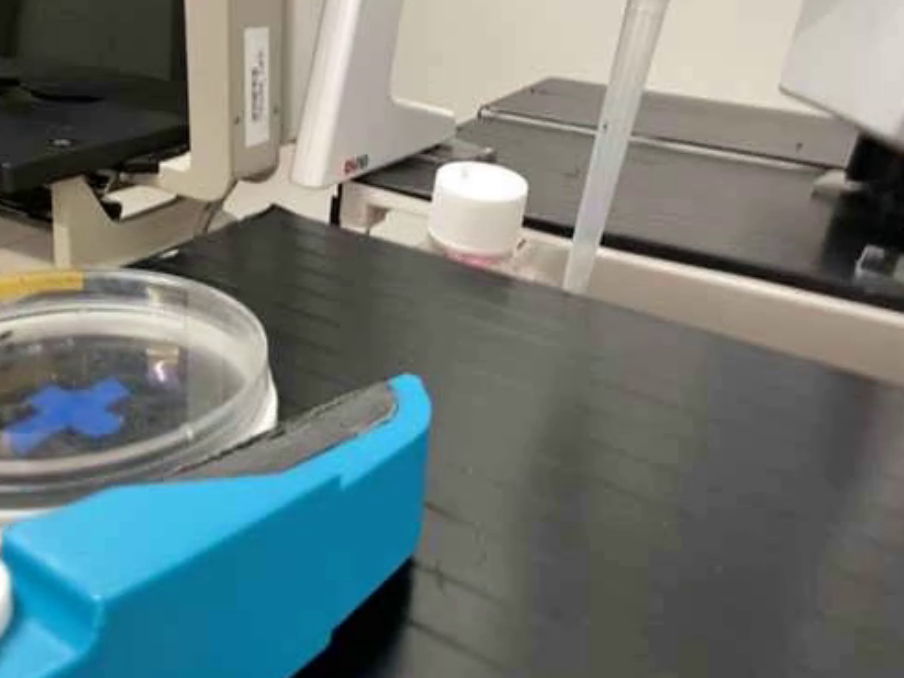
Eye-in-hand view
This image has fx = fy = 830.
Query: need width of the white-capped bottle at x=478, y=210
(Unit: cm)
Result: It measures about 3.9 cm.
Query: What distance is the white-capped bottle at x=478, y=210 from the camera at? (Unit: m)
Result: Looks like 0.338 m.
